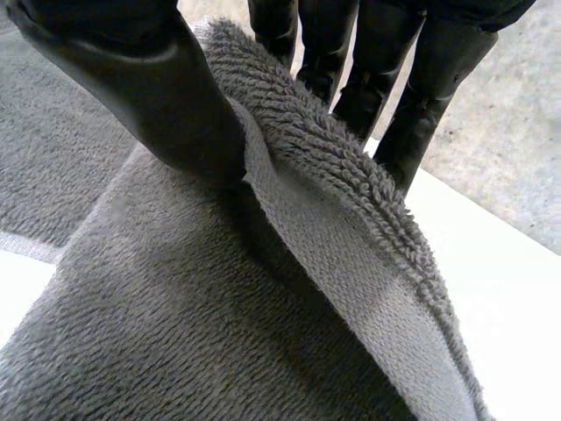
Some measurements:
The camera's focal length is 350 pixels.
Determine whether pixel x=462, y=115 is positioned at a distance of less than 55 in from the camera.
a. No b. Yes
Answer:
b. Yes
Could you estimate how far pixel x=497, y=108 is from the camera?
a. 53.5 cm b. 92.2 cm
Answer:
a. 53.5 cm
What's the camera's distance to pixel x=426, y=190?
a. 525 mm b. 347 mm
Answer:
a. 525 mm
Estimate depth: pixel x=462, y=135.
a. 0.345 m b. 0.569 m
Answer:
b. 0.569 m
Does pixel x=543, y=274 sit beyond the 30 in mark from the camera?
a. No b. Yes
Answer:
a. No
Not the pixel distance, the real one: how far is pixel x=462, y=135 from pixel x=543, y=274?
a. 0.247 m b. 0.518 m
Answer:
a. 0.247 m
